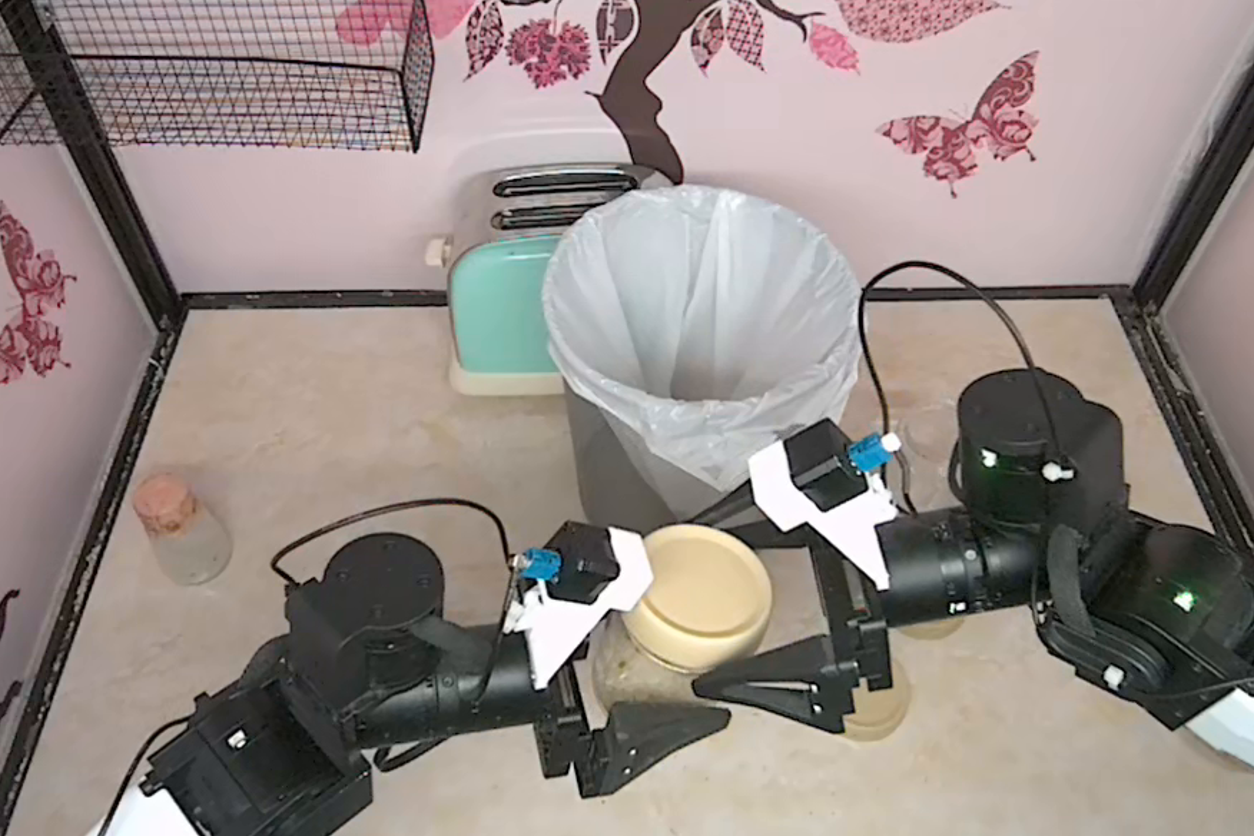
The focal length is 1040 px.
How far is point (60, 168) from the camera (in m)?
1.063
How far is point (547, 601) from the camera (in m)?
0.512
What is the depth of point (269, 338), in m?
1.212
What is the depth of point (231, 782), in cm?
48.6
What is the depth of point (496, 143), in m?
1.123
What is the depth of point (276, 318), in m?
1.229
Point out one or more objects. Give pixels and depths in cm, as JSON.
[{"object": "mint green toaster", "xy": [498, 271], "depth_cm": 102.5}, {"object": "small jar pink lid", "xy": [186, 534], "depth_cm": 93.8}]
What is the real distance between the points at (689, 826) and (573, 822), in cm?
9.6
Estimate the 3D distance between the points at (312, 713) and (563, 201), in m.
0.658
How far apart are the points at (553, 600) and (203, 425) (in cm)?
73.6
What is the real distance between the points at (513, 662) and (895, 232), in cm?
76.8
